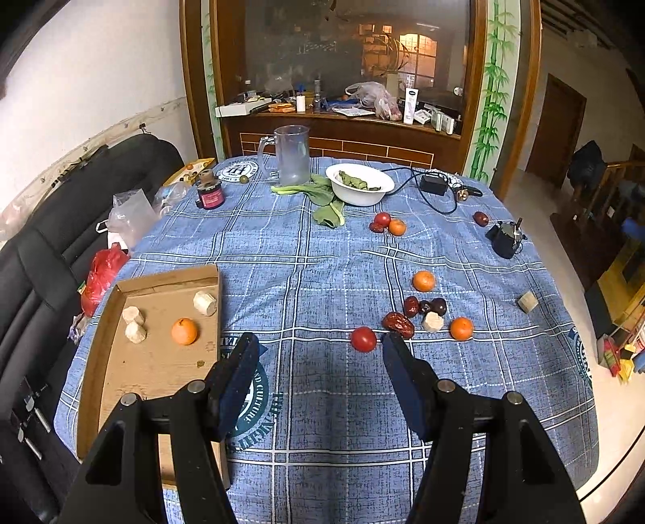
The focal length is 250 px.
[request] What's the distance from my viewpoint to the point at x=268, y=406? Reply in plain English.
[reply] The point at x=268, y=406 is at a depth of 0.241 m.
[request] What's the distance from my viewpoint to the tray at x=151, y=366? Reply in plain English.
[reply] The tray at x=151, y=366 is at a depth of 0.253 m.
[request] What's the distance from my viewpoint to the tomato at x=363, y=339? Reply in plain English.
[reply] The tomato at x=363, y=339 is at a depth of 0.279 m.
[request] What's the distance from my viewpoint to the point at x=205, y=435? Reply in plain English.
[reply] The point at x=205, y=435 is at a depth of 0.054 m.
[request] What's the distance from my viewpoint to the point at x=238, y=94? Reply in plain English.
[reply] The point at x=238, y=94 is at a depth of 1.073 m.
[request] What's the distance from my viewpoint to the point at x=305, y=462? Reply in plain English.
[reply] The point at x=305, y=462 is at a depth of 0.197 m.
